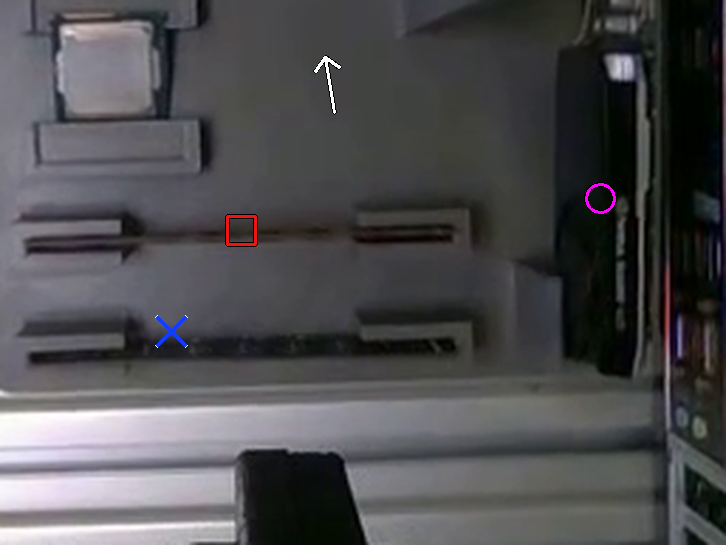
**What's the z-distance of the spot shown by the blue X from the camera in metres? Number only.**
0.369

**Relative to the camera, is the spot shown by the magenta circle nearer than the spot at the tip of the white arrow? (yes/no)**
yes

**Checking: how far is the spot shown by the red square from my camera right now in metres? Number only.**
0.368

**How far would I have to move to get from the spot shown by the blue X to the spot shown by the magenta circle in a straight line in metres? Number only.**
0.144

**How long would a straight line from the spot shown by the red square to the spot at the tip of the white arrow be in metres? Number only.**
0.063

